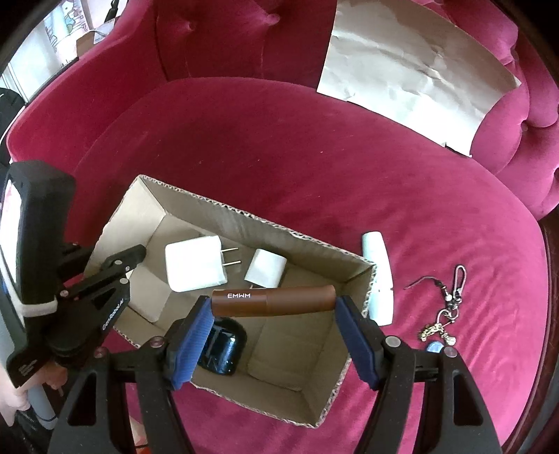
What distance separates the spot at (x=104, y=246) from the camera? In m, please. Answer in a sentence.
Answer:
The z-distance from the camera to the spot at (x=104, y=246) is 0.142 meters.
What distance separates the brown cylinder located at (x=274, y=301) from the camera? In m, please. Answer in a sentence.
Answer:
The z-distance from the camera to the brown cylinder located at (x=274, y=301) is 0.117 meters.
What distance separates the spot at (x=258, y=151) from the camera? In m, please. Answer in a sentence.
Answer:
The z-distance from the camera to the spot at (x=258, y=151) is 0.247 meters.
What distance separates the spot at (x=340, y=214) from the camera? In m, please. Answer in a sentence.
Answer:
The z-distance from the camera to the spot at (x=340, y=214) is 0.217 meters.
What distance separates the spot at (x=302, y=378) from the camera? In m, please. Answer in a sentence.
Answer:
The z-distance from the camera to the spot at (x=302, y=378) is 0.161 meters.
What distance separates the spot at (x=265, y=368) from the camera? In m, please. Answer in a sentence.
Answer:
The z-distance from the camera to the spot at (x=265, y=368) is 0.165 meters.
